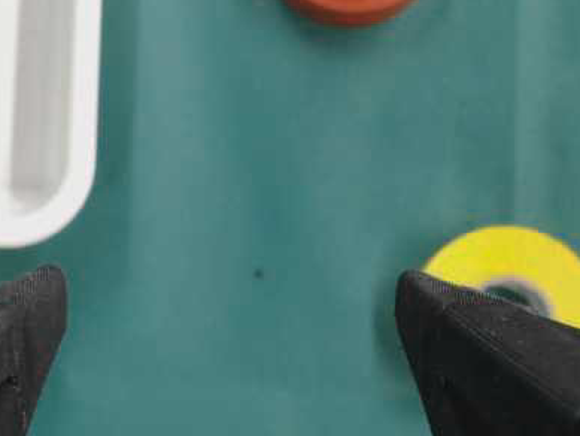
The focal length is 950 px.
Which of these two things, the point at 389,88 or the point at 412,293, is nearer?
the point at 412,293

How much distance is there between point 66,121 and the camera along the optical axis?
14.20 inches

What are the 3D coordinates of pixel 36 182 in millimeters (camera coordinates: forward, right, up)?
(386, -104, 15)

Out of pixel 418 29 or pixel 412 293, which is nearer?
pixel 412 293

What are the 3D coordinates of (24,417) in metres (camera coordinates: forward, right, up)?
(0.143, -0.041, -0.031)

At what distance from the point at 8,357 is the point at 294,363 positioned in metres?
0.255

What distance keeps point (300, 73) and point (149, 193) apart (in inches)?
3.18

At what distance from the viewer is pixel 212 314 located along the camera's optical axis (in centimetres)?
38.4

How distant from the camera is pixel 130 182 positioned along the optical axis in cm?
39.0

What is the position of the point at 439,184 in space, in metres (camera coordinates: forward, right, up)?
(0.398, 0.061, 0.014)

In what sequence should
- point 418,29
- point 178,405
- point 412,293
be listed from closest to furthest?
1. point 412,293
2. point 178,405
3. point 418,29

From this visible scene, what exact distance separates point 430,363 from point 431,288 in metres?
0.012

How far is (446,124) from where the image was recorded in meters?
0.402

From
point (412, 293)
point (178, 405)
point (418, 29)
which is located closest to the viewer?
point (412, 293)

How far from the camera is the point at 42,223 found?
34.6 centimetres

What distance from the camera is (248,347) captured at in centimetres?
38.3

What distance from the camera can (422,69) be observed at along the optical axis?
0.405 m

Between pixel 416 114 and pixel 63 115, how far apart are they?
0.476ft

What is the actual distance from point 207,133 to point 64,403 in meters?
0.125

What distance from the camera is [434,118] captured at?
0.402 metres

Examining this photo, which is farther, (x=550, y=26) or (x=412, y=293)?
(x=550, y=26)

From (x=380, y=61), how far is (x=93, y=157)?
13.0 centimetres

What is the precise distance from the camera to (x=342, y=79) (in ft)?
1.321
